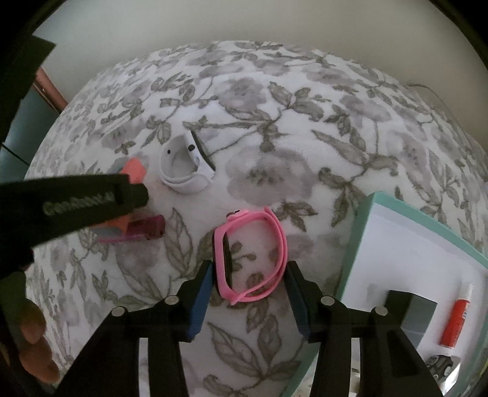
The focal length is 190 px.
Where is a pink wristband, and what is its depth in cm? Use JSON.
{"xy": [241, 218], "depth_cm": 13.0}
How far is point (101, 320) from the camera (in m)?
0.13
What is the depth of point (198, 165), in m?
0.13
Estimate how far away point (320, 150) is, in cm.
15.1
